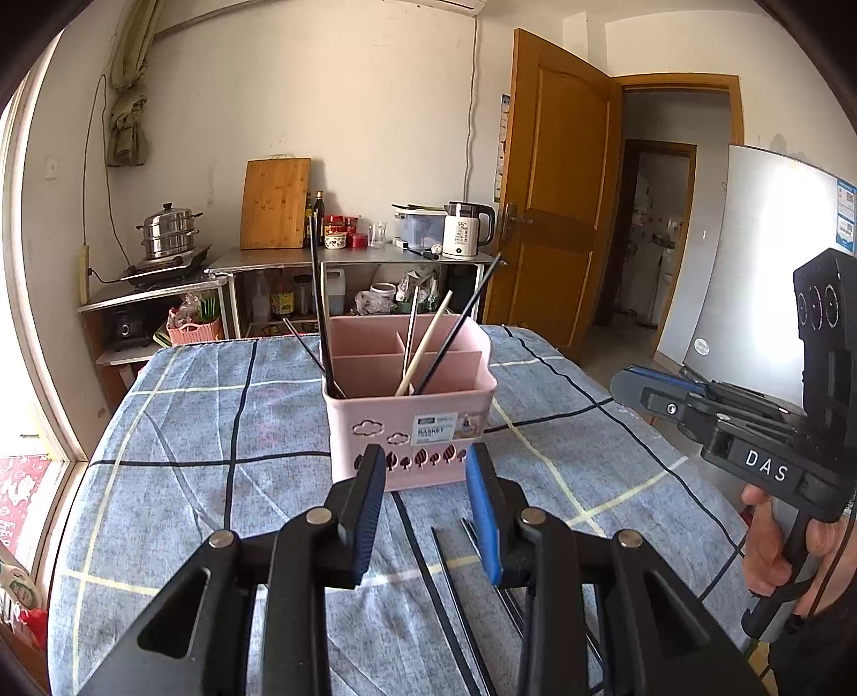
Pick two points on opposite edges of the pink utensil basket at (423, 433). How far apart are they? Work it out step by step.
Real size ≈ 13.6 cm
Opposite edges: (326, 403), (490, 403)
Size in pixels = 490 - 326 = 164 px
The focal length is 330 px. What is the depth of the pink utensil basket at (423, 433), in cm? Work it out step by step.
Distance from the camera = focal length · real size / size in pixels = 330 · 13.6 / 164 = 27.4 cm
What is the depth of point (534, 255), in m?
1.498
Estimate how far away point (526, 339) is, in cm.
63.9
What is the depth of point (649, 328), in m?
3.280
